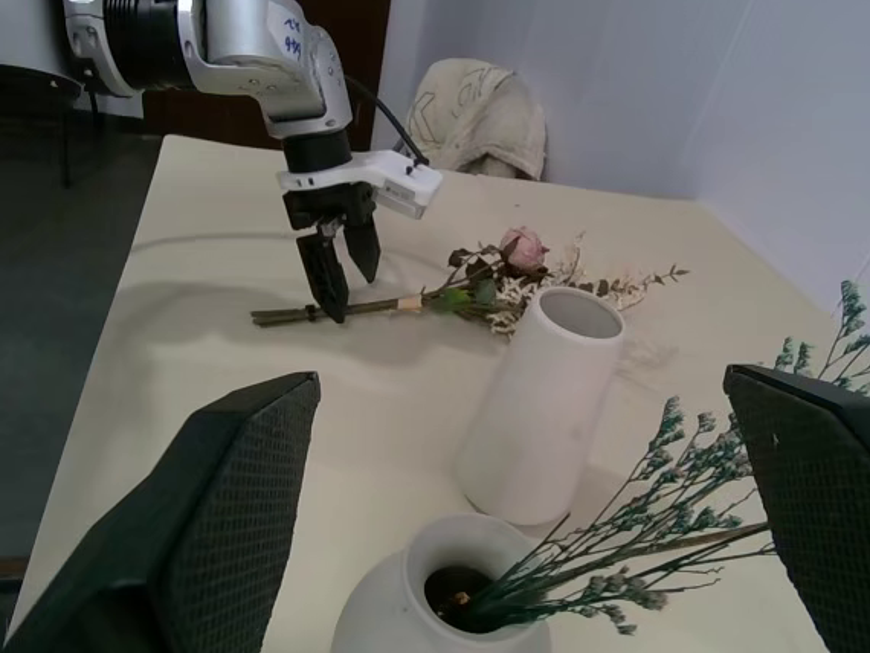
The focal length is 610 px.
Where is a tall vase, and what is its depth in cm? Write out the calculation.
Position in the image: (527, 446)
Edges: (492, 384), (595, 426)
Apparent size = √((595 − 492)² + (426 − 384)²) = 111 px
Physical size ≈ 6.4 cm
Distance from the camera = focal length × physical size ÷ apparent size = 610 × 6.4 ÷ 111 = 35.2 cm
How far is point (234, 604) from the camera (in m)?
0.07
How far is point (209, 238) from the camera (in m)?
0.54
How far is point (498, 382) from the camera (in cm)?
35.7
